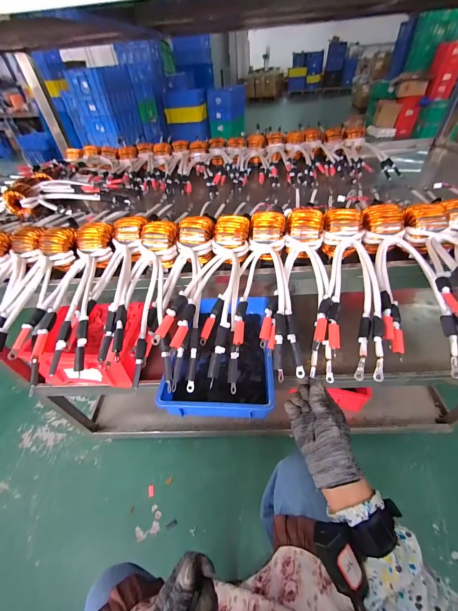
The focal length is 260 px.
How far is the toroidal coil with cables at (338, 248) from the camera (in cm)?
42.6
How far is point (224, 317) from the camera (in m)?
0.407
